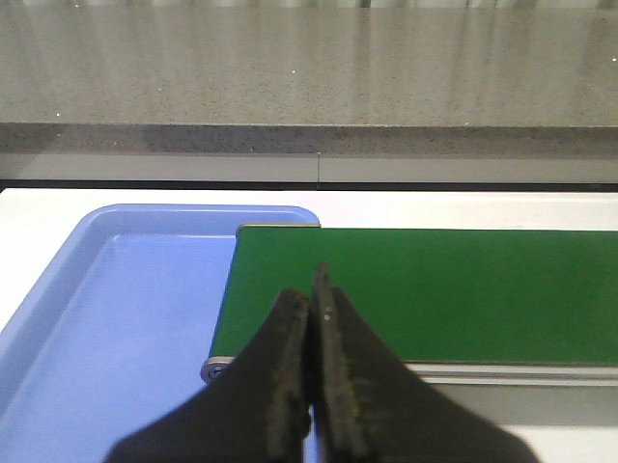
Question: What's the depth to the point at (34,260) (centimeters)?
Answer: 50.7 centimeters or so.

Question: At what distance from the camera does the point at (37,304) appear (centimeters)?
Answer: 41.6 centimeters, roughly.

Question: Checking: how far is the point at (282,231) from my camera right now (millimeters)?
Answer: 439 millimeters or so.

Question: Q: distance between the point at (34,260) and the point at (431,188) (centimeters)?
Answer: Looks like 47.3 centimeters.

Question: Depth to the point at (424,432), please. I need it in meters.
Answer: Estimated at 0.061 meters.

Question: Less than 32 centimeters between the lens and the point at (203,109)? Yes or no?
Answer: No.

